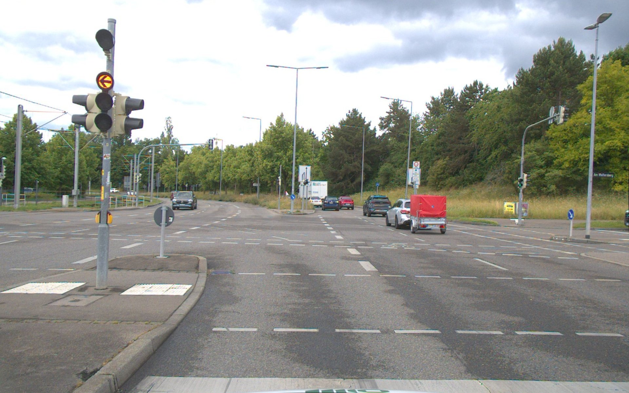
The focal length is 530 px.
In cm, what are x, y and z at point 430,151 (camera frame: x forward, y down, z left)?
(7971, -607, -1678)

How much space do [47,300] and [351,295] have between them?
14.0ft

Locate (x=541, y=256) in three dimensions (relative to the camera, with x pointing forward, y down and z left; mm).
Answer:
(13970, 1602, -5853)

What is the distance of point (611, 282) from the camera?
982cm

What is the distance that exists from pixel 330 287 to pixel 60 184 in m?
79.0

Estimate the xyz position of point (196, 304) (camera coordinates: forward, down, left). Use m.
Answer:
(7.20, 1.44, 1.68)

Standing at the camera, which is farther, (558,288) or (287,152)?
(287,152)

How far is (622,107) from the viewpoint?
45165mm

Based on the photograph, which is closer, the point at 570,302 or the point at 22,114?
the point at 570,302

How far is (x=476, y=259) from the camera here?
1290cm

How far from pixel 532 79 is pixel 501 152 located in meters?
10.1

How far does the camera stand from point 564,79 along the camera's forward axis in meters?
51.2

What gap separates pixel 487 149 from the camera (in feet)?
221

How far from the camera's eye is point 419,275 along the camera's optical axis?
10.2 meters

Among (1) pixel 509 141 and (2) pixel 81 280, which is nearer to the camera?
(2) pixel 81 280

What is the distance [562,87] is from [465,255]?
4983cm

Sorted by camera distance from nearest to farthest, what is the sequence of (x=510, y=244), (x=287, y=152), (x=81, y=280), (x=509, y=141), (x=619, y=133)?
(x=81, y=280) < (x=510, y=244) < (x=619, y=133) < (x=509, y=141) < (x=287, y=152)

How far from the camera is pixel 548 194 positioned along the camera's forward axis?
165ft

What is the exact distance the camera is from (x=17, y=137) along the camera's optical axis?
67.2 metres

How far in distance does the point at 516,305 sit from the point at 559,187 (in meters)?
51.0

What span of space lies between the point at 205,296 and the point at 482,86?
68194 mm

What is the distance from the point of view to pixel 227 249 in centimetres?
1420

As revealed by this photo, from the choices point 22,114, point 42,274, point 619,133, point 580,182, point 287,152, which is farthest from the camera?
point 22,114
